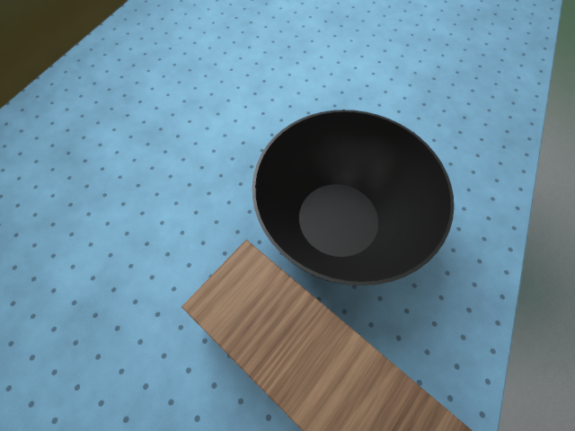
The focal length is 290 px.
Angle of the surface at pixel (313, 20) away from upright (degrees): 90
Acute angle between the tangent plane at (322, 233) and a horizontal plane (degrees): 0
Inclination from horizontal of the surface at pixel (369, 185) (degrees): 51
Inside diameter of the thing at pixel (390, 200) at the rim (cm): 15.2
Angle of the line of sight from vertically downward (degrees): 24
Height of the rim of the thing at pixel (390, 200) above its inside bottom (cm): 6.6
